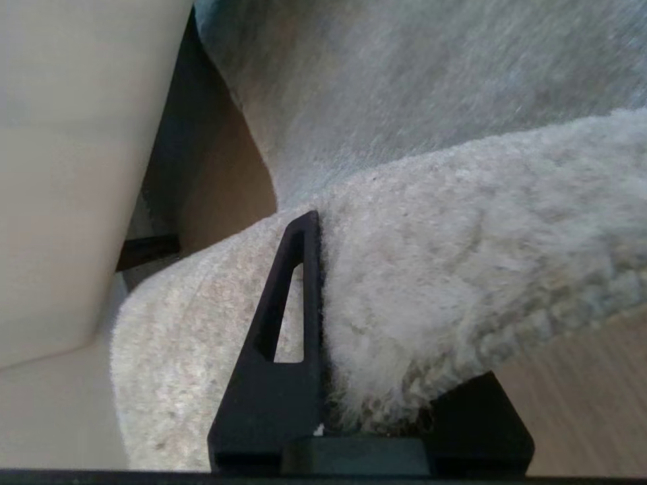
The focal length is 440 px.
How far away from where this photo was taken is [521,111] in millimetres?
238

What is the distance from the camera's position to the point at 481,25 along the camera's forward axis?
0.25 meters

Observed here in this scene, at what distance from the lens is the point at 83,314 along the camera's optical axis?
0.53 meters

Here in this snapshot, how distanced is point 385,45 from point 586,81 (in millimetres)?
140

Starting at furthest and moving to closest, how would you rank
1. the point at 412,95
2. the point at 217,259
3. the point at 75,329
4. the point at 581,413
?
the point at 75,329
the point at 412,95
the point at 581,413
the point at 217,259

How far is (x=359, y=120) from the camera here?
33.8cm

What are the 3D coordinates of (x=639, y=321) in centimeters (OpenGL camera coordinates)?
(14.9, -3.8, -20.8)

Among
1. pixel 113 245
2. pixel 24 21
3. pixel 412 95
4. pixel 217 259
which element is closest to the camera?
pixel 217 259

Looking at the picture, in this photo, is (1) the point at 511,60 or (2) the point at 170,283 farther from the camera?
(1) the point at 511,60

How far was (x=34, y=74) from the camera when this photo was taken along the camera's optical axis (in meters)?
0.22

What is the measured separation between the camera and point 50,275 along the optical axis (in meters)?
0.41

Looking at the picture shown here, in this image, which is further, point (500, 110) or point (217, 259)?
point (500, 110)

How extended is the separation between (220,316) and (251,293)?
1.5 cm

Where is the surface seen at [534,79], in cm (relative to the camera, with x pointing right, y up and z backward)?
(11.0, 8.5, -23.1)

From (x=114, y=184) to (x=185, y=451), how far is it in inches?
9.43

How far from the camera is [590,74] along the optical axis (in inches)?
8.27

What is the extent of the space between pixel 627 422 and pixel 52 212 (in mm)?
388

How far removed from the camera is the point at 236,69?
0.48 m

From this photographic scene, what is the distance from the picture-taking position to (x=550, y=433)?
24.9 centimetres

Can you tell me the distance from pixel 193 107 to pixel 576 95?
528 millimetres

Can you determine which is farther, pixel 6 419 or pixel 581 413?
pixel 6 419

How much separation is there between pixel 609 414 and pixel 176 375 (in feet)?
0.70

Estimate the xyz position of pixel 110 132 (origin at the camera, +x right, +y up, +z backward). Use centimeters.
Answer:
(-13.6, 7.0, -27.3)
